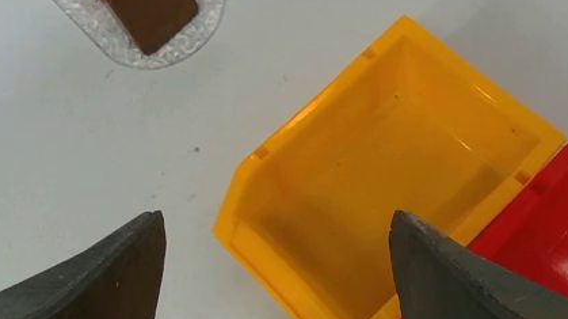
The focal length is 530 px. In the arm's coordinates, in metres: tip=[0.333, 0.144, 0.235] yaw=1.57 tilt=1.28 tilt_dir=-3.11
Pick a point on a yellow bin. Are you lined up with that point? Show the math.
Yellow bin: pixel (411, 132)
Where the gripper would land if lowered vertically: (314, 304)
Offset right in the picture: about 0.071 m
Offset up in the picture: about 0.123 m
Picture right, in the arm's axes = (cos(yaw), sin(yaw)) = (cos(1.57), sin(1.57)) = (0.001, 1.000)
Picture up, in the arm's axes = (-sin(yaw), cos(yaw)) = (-1.000, 0.001)
Move = offset right * picture right + offset up * picture up = 0.071 * (0.001, 1.000) + 0.123 * (-1.000, 0.001) = (-0.123, 0.071) m
Goal = tip + move = (0.333, 0.144) + (-0.123, 0.071) = (0.210, 0.215) m
Length of the move = sqrt((-0.123)^2 + 0.071^2) = 0.142 m
Lined up (within 0.02 m)? 0.142 >= 0.02, so no
